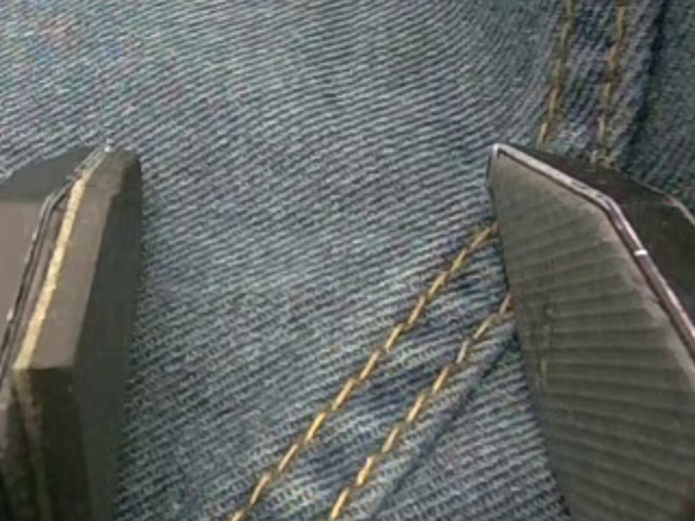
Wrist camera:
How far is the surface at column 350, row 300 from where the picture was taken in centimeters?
10.5

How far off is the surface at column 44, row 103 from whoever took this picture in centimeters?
10.3

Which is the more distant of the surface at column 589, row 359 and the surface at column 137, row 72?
surface at column 137, row 72

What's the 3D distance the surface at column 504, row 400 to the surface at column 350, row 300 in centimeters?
2.1

